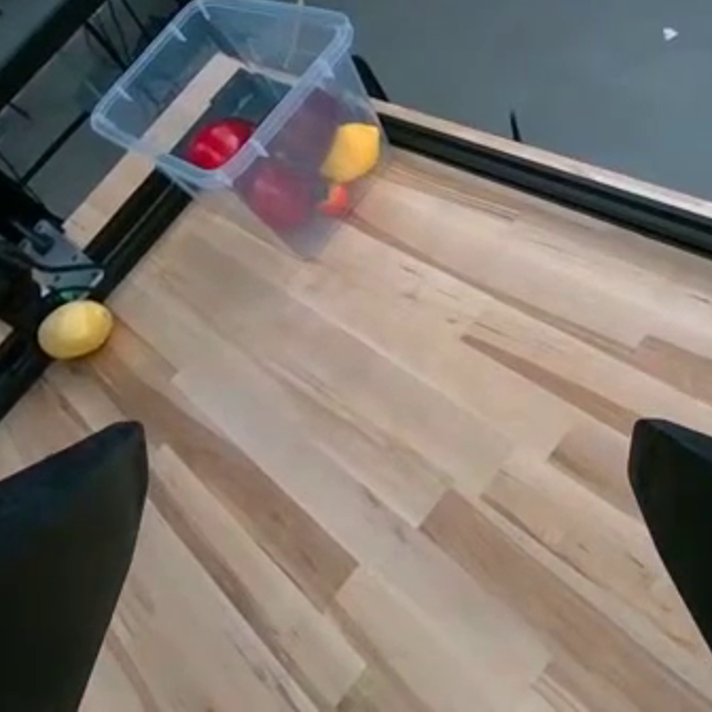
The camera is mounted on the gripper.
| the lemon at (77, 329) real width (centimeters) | 8 |
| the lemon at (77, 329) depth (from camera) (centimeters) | 71 |
